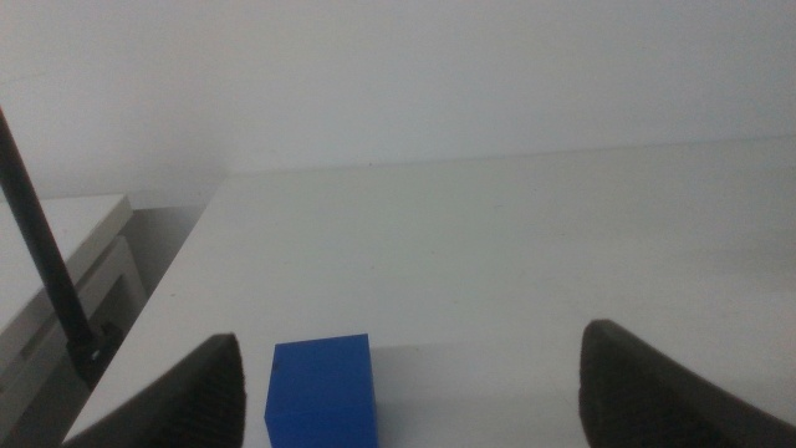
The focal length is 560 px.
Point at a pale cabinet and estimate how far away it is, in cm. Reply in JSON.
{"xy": [92, 229], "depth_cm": 56.5}
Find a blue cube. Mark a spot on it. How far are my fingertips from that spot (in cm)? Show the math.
Where the fingertips would meet: at (416, 371), depth ≈ 11.9 cm
Blue cube: at (321, 392), depth ≈ 27.8 cm
Ahead = object depth - fingertip depth = 27.8 - 11.9 = 15.9 cm
Right of the fingertips ≈ -4.1 cm
Down from the fingertips ≈ 5.2 cm
Total distance = √(ahead² + right² + down²) = √(15.9² + (-4.1)² + 5.2²) = 17.2 cm
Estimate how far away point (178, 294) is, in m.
0.459
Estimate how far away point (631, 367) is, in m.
0.094
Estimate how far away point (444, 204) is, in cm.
56.5
